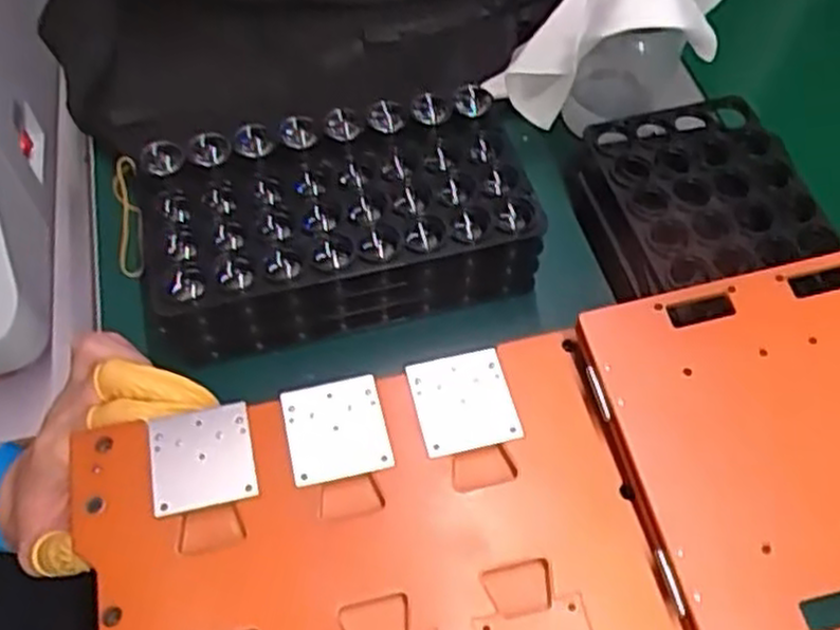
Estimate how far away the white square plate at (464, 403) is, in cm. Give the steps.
Edge pixels: (452, 356), (476, 449)
Actual size ~ 4.5 cm
Size in the image = sqrt((476 - 452)**2 + (449 - 356)**2) = 96 px
Focal length ~ 820 px
Depth = focal length * actual size / size in the image = 820 * 4.5 / 96 = 38.4 cm
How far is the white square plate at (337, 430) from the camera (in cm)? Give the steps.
Edge pixels: (287, 440), (384, 420)
Actual size ~ 4.5 cm
Size in the image = sqrt((384 - 287)**2 + (440 - 420)**2) = 99 px
Depth = focal length * actual size / size in the image = 820 * 4.5 / 99 = 37.3 cm
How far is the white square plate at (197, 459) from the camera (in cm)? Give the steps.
Edge pixels: (150, 470), (252, 449)
Actual size ~ 4.6 cm
Size in the image = sqrt((252 - 150)**2 + (470 - 449)**2) = 104 px
Depth = focal length * actual size / size in the image = 820 * 4.6 / 104 = 36.3 cm
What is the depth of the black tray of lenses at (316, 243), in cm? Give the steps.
Edge pixels: (142, 281), (538, 199)
Actual size ~ 21.6 cm
Size in the image = sqrt((538 - 142)**2 + (281 - 199)**2) = 404 px
Depth = focal length * actual size / size in the image = 820 * 21.6 / 404 = 43.8 cm
